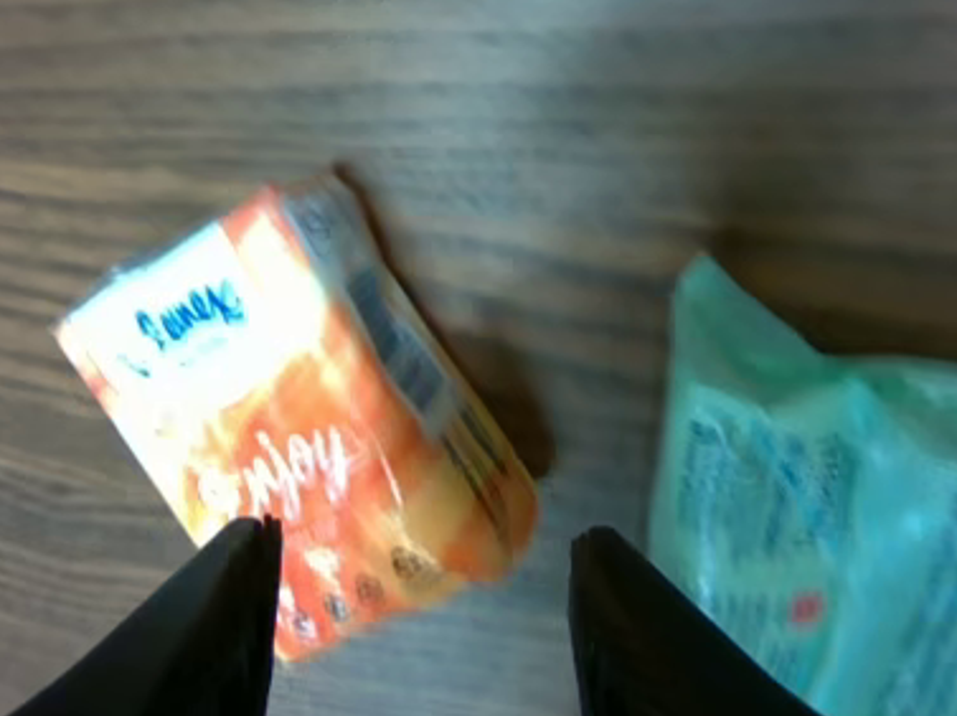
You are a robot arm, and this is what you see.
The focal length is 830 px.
The lateral offset of the snack packet @ <265, 366> from the gripper fingertips is 0.024 m left.
Moving straight along its axis, the tool tip reaches the level of the snack packet @ <265, 366> after 0.034 m.
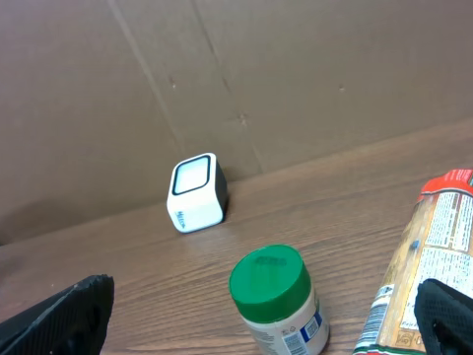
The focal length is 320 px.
The lateral offset of the jar @ <272, 290> from the gripper fingertips is 0.005 m right.
Moving straight along its axis, the tool tip reaches the level of the packet @ <442, 251> after 0.140 m.
